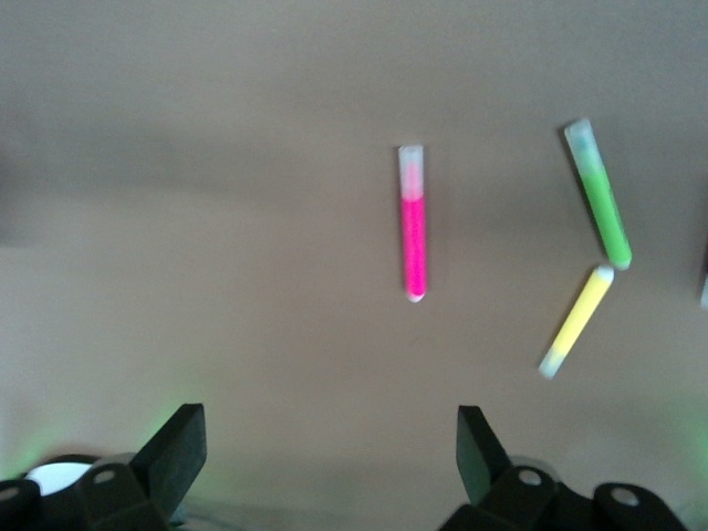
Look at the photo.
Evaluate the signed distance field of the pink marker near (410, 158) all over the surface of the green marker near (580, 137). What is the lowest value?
9.1 cm
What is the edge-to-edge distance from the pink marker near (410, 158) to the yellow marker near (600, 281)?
13.3 cm
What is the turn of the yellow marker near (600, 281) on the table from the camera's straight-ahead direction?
5 degrees
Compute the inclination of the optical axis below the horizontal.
52 degrees
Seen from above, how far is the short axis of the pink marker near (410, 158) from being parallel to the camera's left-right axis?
7 degrees
